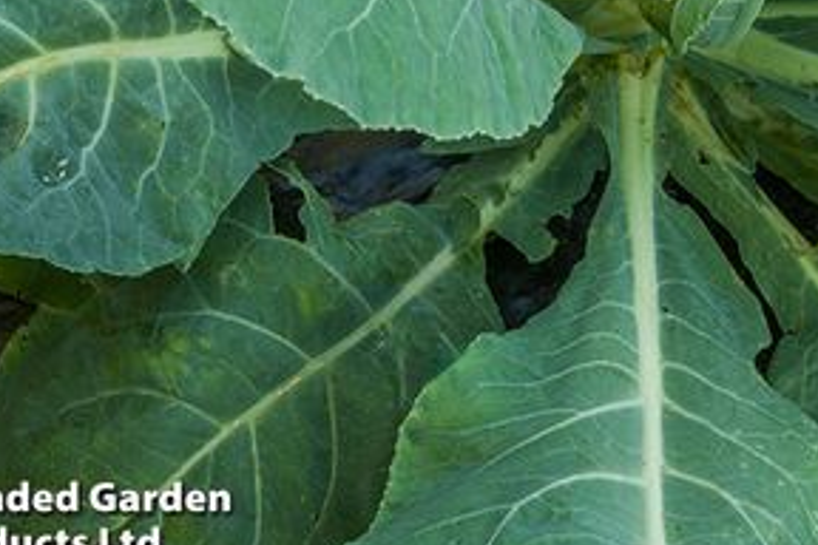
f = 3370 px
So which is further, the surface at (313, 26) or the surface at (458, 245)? surface at (458, 245)
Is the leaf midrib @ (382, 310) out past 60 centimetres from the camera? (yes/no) Yes.
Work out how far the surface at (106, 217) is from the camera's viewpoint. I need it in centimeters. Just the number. 114.9
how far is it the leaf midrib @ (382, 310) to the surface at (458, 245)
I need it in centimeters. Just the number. 5.0
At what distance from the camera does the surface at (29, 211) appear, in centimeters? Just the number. 113.1
